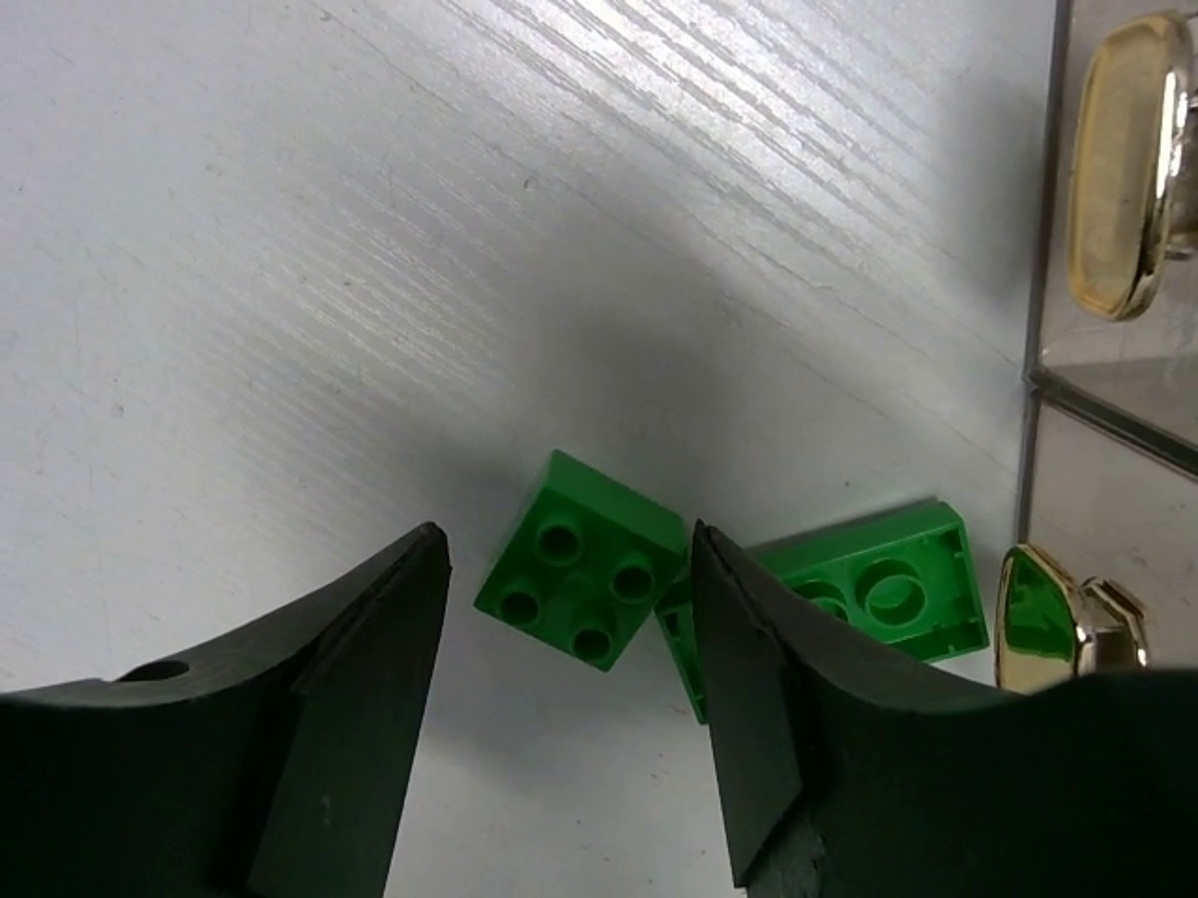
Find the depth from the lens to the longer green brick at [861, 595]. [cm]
15.1
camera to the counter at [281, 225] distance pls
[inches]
5.5
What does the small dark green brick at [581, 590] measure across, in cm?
3.2
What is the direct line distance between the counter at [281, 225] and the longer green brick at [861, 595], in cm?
13.7
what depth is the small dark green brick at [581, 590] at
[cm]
14.4
